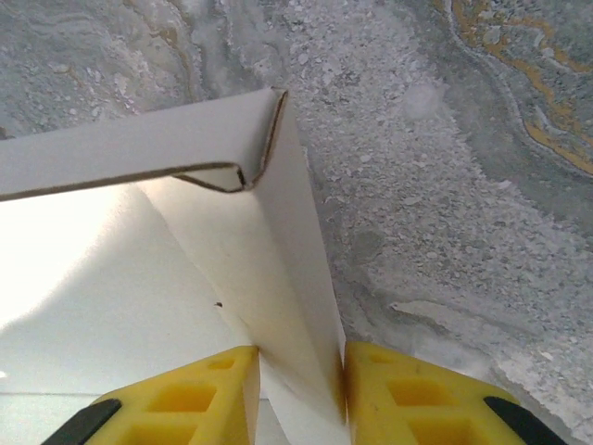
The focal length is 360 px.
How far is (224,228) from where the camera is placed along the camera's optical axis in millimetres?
65

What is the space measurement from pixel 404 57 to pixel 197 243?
0.10 meters

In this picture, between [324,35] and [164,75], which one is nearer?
[324,35]

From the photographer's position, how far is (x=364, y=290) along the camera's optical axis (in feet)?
0.45

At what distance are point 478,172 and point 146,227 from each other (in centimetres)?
10.7

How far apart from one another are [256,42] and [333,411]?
135 millimetres

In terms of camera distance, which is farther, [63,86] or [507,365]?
[63,86]

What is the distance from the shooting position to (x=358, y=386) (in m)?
0.07

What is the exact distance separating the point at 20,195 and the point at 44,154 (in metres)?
0.02

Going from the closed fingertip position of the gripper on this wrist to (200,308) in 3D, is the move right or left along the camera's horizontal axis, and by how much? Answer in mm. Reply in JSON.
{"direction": "left", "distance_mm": 34}

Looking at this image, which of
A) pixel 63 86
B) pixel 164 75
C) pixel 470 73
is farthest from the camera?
pixel 63 86

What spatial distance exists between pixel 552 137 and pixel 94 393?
0.23m

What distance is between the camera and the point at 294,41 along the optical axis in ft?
0.46

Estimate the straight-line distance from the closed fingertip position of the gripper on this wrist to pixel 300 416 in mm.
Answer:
28

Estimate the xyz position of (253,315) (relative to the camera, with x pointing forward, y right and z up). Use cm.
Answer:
(8.2, -1.0, -2.1)

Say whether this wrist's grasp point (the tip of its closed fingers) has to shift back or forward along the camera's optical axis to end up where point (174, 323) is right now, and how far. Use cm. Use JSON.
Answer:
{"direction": "forward", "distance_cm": 3.7}

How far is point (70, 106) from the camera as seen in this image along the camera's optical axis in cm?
18.5

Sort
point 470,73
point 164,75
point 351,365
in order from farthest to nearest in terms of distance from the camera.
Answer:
point 164,75 → point 470,73 → point 351,365

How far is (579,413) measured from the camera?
0.382ft

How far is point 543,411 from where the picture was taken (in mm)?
120

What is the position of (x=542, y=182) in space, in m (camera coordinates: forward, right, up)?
(0.115, 0.078, 0.013)

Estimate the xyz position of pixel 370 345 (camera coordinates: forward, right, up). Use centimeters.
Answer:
(8.7, 1.7, -2.9)

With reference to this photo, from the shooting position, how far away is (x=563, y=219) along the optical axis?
0.372 feet

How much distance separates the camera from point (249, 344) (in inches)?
3.68

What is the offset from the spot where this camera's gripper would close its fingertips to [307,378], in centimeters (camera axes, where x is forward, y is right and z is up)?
(-0.3, 0.1, -0.4)

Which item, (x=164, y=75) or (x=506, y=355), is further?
(x=164, y=75)

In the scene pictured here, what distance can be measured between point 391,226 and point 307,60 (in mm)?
71
